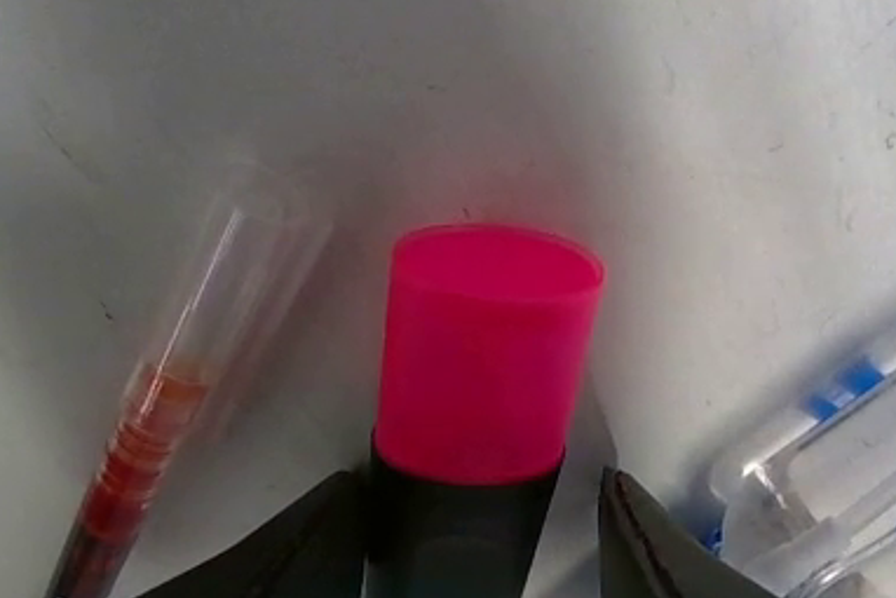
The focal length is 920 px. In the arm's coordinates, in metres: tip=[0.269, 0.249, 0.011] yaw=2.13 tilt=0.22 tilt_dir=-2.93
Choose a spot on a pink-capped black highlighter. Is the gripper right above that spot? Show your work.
Pink-capped black highlighter: at (489, 301)
Going straight down, the gripper lands at: (480, 489)
Error right in the image ≈ 0.001 m
Error up in the image ≈ 0.049 m
Image right, in the arm's axes = (cos(yaw), sin(yaw)) = (cos(2.13), sin(2.13)) = (-0.531, 0.848)
Image up, in the arm's axes = (-sin(yaw), cos(yaw)) = (-0.848, -0.531)
Move = error right × image right + error up × image up = 0.001 × (-0.531, 0.848) + 0.049 × (-0.848, -0.531) = (-0.042, -0.025) m
New position = tip + move = (0.269, 0.249) + (-0.042, -0.025) = (0.227, 0.224) m
Distance to move = √((-0.042)² + (-0.025)²) = 0.049 m
Lined up (within 0.02 m)? 0.049 ≥ 0.02, so no
